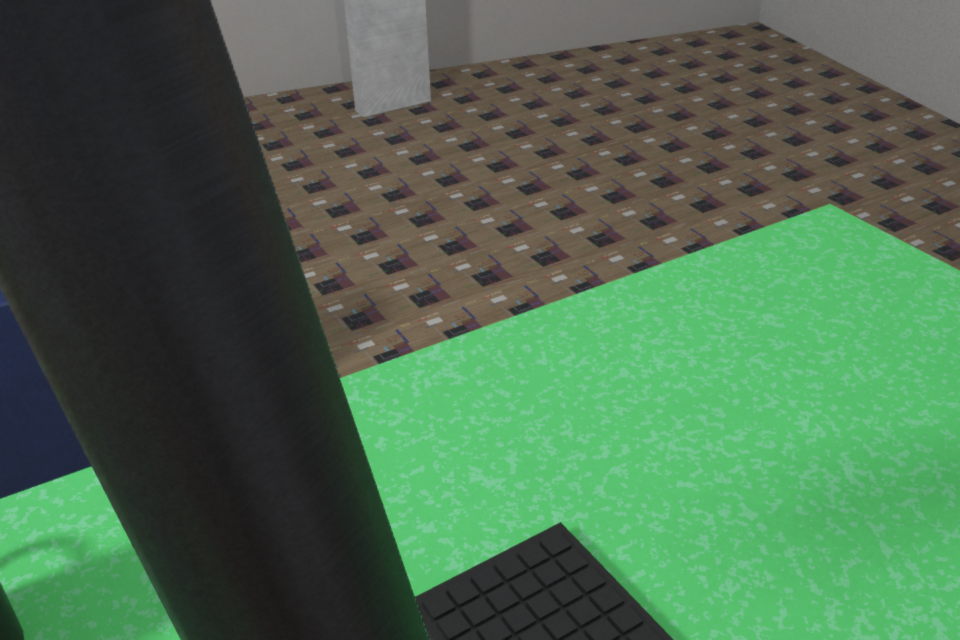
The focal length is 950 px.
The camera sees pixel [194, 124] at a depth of 17 centimeters.
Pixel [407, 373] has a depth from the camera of 85 centimeters.
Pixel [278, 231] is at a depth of 19 centimeters.
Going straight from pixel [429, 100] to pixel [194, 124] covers 321 centimeters.
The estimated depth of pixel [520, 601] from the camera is 62 centimeters.
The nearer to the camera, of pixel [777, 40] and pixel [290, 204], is pixel [290, 204].
